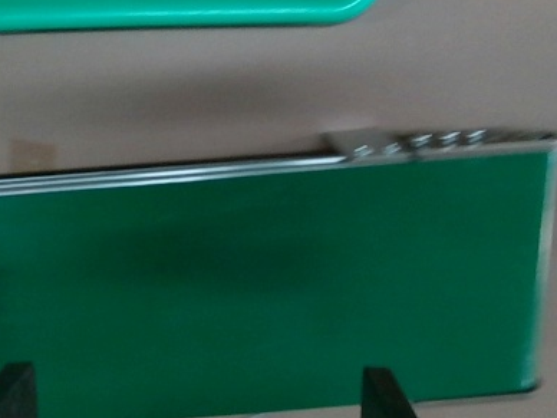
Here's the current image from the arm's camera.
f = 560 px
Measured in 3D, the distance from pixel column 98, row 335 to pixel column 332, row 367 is 135 mm.
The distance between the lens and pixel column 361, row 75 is 342 mm.
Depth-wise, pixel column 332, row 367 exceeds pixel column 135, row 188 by 46 mm.
